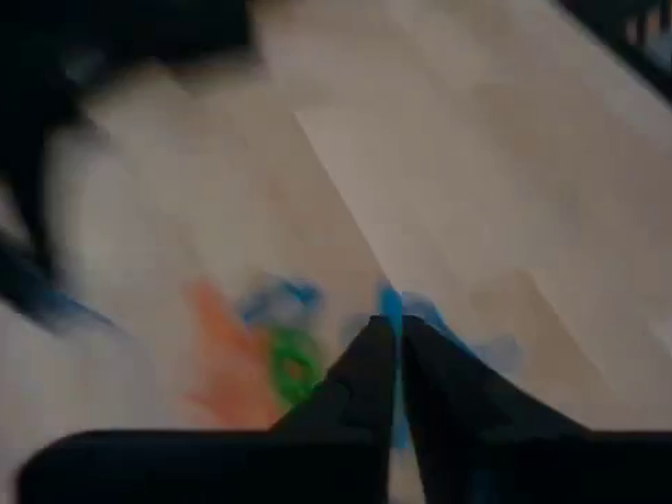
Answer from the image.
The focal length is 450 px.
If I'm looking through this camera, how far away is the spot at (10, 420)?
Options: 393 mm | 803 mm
393 mm
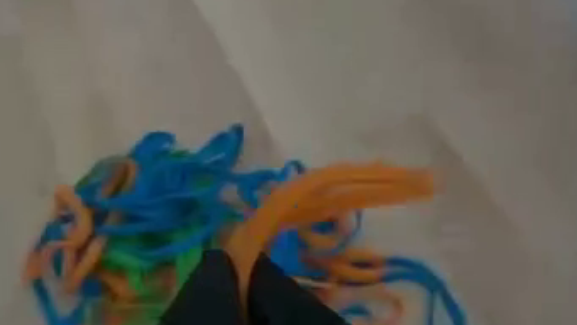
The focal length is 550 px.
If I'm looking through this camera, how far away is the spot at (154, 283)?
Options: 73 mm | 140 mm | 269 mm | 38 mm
269 mm
